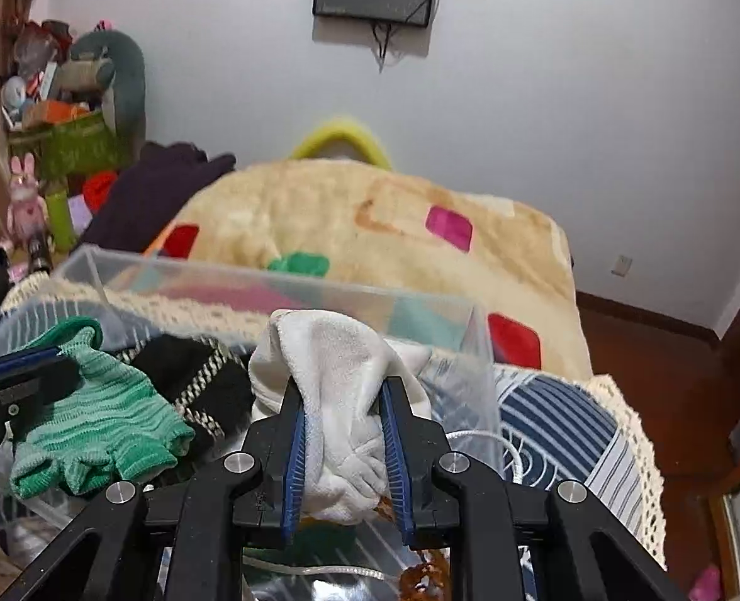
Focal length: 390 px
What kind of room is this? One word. Bedroom
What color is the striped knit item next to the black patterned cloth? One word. Green
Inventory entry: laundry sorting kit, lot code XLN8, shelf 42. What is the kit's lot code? The kit's lot code is XLN8.
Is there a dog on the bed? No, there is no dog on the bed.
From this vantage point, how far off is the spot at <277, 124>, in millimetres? 1371
